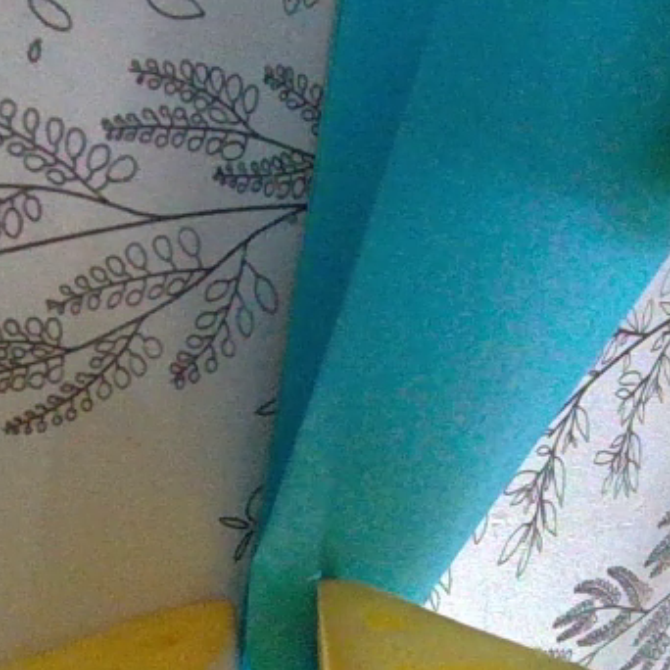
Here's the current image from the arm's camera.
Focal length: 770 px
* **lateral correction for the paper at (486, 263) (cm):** right: 2.6
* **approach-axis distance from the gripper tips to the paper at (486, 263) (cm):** 1.9
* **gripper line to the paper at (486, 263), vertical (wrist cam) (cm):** up: 4.0
